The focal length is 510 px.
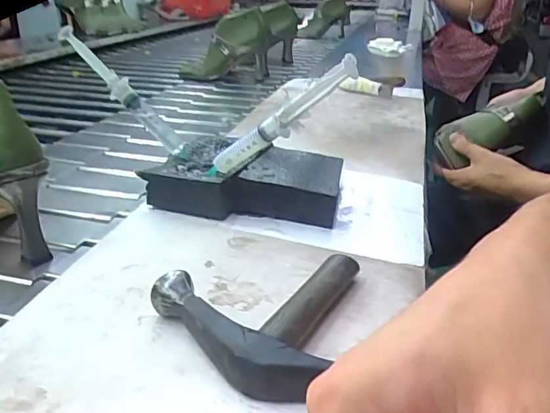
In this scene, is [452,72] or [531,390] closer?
[531,390]

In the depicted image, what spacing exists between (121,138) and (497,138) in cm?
59.1

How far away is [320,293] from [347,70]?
149 millimetres

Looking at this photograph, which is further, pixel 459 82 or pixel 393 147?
pixel 459 82

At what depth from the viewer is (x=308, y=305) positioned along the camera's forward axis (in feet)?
1.000

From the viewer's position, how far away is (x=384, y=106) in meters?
0.808

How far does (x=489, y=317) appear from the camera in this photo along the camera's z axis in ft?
0.517

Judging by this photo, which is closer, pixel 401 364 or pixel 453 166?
pixel 401 364

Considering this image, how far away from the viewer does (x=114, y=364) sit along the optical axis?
0.930ft

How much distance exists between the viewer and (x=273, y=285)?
35.4 centimetres

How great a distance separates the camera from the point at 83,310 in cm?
32.3

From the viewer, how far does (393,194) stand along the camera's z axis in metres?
0.509

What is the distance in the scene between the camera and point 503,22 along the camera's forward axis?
2020mm

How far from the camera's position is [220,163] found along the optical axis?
1.434ft

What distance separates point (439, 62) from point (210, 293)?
81.67 inches

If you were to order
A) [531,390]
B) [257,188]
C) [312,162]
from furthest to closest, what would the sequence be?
[312,162] > [257,188] > [531,390]

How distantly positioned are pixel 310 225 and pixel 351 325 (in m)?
0.131

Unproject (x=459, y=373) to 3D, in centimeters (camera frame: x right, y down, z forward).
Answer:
(5.3, 4.8, 14.7)

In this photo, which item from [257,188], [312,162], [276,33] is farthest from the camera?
[276,33]

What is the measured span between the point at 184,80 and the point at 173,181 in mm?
884

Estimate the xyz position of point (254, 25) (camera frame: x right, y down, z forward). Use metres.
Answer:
(-0.048, -0.425, 1.206)

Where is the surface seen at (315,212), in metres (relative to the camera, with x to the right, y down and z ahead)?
(0.034, 0.005, 0.430)

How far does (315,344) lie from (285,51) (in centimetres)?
122.7
